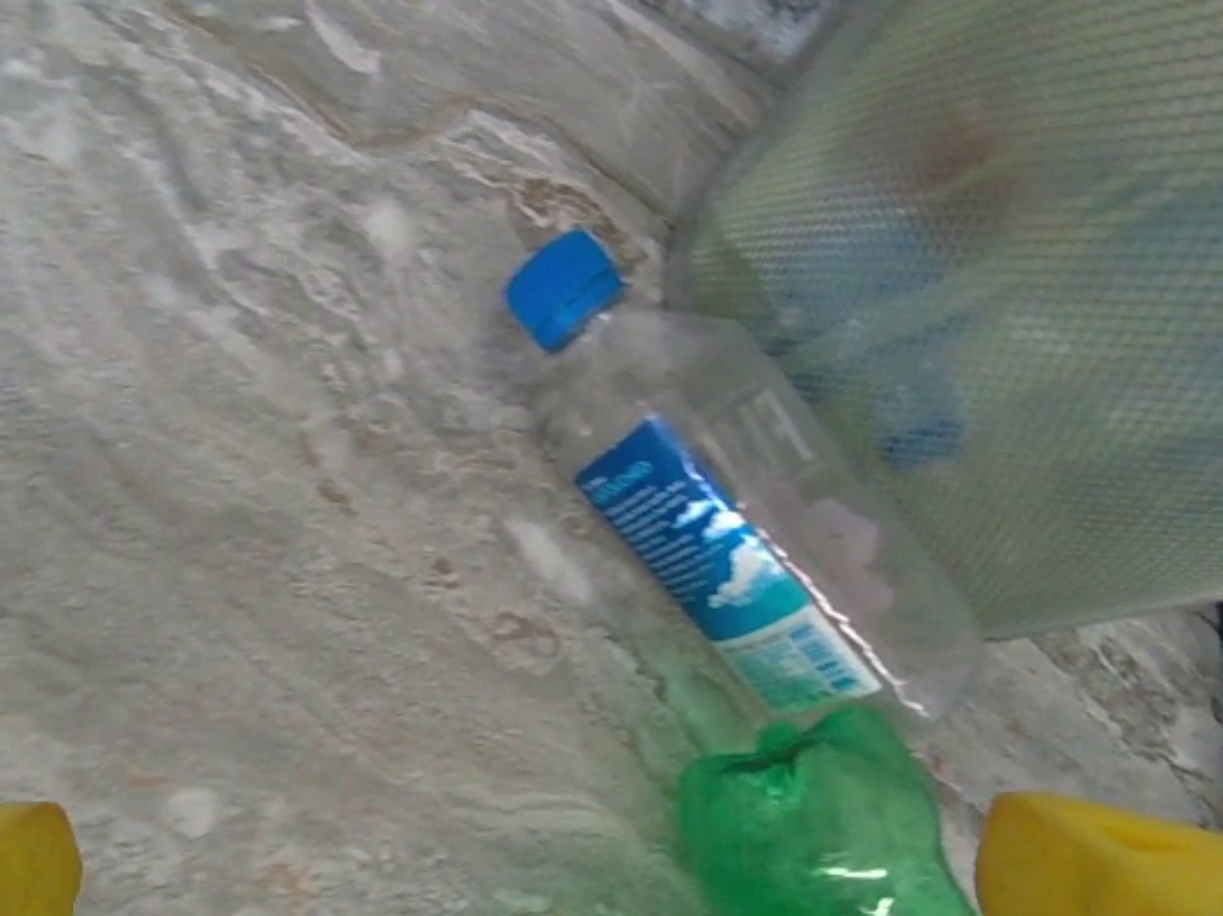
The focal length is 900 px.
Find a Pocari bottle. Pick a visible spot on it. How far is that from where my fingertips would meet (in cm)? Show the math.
Where the fingertips would meet: at (521, 849), depth ≈ 9.3 cm
Pocari bottle: at (689, 441), depth ≈ 22.6 cm
Forward = object depth - fingertip depth = 22.6 - 9.3 = 13.3 cm
Right of the fingertips ≈ 4.4 cm
Down from the fingertips ≈ -5.2 cm
Straight-line distance = √(forward² + right² + down²) = √(13.3² + 4.4² + (-5.2)²) = 14.9 cm
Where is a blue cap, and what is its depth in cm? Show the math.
Pixel: (567, 281)
Opposite edges: (523, 325), (601, 250)
Size in the image = √((601 - 523)² + (325 - 250)²) = 108 px
Actual size ≈ 2.9 cm
Distance = focal length × actual size / size in the image = 900 × 2.9 / 108 = 24.2 cm
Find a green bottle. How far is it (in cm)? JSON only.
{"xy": [811, 832], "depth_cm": 20.7}
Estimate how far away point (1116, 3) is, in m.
0.18
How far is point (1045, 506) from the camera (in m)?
0.23
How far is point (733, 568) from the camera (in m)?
0.23
